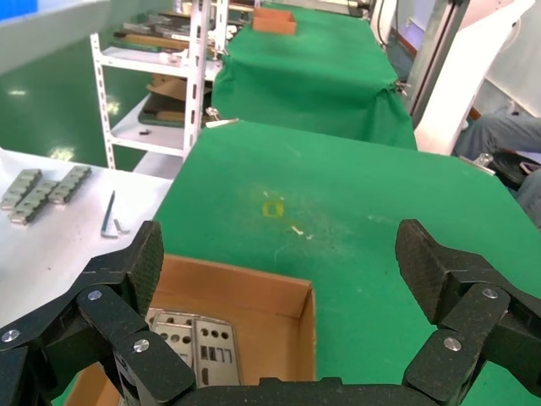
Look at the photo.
the surface at (516, 103) distance to camera (m): 3.1
sensor-to-surface at (284, 85) distance (m): 1.3
the surface at (360, 98) depth (m): 1.3
depth diff the surface at (470, 120) - the box @ (248, 293) (m): 3.3
farther from viewpoint the surface at (456, 123) vs the surface at (10, 362): surface at (456, 123)
the surface at (30, 180) distance from lens (m): 0.7
